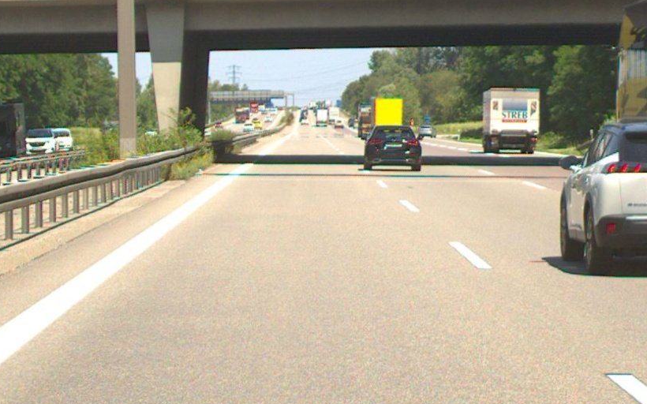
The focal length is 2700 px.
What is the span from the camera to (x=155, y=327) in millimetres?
19598

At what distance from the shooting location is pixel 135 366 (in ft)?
54.4

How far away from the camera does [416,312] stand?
21106 mm

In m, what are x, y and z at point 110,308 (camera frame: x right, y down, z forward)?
(-1.70, 0.85, 21.54)

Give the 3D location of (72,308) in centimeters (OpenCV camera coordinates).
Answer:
(-199, 84, 2145)

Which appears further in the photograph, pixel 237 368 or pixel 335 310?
pixel 335 310

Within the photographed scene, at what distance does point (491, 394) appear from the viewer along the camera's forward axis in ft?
49.0

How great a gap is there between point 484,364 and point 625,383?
1366 millimetres

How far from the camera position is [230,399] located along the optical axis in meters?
14.8

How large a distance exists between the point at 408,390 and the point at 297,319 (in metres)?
5.42

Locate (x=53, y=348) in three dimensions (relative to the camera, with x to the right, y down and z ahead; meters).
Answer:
(-1.79, 0.96, 17.90)

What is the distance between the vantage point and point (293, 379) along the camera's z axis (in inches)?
627

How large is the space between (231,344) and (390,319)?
2648 mm

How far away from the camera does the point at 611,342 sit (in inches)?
740

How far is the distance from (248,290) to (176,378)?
8.20m

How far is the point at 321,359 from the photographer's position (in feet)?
56.7

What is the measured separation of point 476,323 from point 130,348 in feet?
10.6

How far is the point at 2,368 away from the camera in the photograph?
16477mm

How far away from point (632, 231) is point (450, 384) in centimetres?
1002
